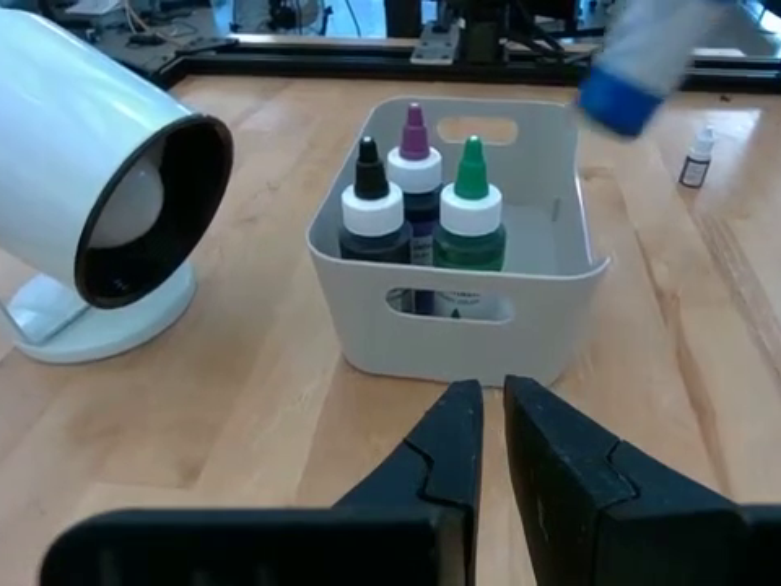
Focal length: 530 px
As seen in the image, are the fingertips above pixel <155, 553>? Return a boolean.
true

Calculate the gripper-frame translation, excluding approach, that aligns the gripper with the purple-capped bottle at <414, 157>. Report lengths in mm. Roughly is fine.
left by 23 millimetres, then up by 33 millimetres

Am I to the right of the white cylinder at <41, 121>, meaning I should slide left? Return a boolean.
true

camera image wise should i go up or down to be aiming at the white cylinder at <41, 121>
up

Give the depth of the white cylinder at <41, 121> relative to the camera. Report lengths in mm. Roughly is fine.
around 202 millimetres

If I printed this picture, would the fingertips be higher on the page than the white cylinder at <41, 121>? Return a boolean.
false

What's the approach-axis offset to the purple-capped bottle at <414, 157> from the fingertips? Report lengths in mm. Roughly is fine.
around 166 millimetres

